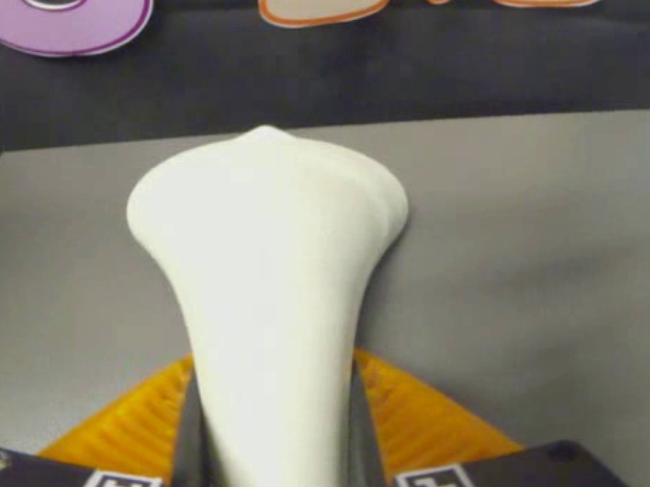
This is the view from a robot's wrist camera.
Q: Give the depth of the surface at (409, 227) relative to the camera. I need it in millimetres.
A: 252 mm
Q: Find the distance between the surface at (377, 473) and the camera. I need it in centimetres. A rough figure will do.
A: 8 cm
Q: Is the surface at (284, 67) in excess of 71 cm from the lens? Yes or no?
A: no
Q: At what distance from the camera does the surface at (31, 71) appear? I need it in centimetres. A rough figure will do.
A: 37 cm
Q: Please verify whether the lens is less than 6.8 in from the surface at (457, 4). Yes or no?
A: no
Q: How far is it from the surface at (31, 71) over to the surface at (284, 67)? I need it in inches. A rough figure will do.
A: 11 in
